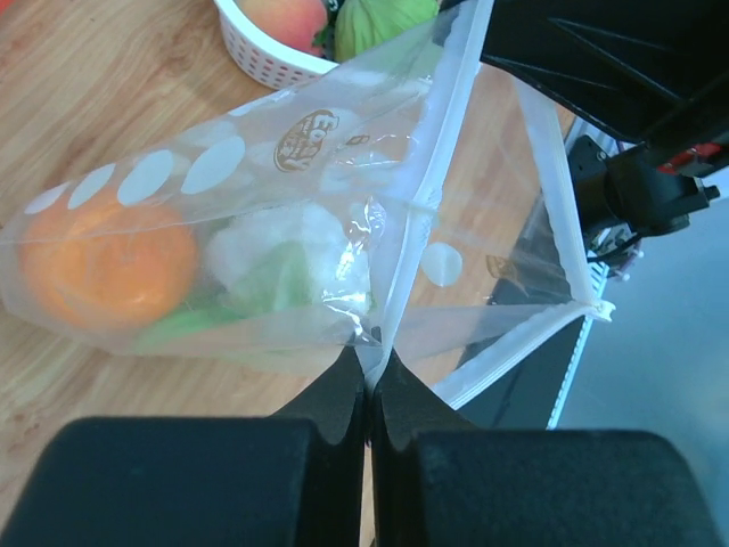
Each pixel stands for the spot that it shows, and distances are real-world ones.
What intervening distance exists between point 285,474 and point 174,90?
399mm

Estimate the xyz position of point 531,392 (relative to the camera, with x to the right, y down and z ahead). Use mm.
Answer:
(166, 121, 461)

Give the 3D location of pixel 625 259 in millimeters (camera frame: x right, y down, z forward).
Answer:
(314, -22, 546)

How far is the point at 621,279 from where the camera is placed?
1.787 feet

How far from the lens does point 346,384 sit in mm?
93

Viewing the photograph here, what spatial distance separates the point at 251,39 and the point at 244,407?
269mm

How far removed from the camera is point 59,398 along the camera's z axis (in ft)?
0.981

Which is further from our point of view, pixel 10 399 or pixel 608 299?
pixel 608 299

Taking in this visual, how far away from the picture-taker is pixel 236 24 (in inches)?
11.66

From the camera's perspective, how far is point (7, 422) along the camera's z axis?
11.26 inches

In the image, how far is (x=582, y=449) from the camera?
0.104 ft

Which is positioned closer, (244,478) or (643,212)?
(244,478)

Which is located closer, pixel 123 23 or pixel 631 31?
pixel 631 31

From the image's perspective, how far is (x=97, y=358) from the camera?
1.022 ft

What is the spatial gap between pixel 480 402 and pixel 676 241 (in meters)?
0.396

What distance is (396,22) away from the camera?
0.345m

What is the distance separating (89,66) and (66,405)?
9.86 inches

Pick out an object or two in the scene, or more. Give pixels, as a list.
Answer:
- white cauliflower (291,256)
